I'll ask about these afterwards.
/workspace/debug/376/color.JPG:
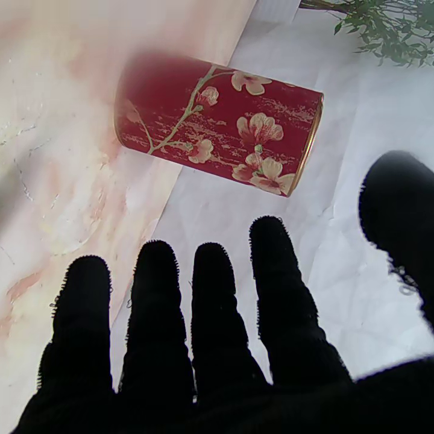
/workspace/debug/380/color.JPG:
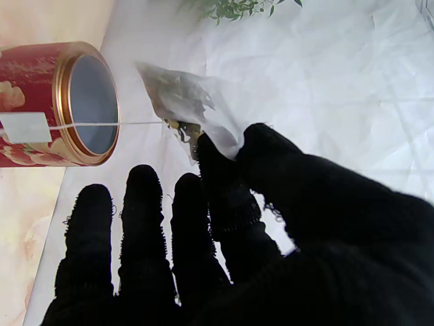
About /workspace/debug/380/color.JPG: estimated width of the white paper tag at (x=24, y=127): 0.022 meters.
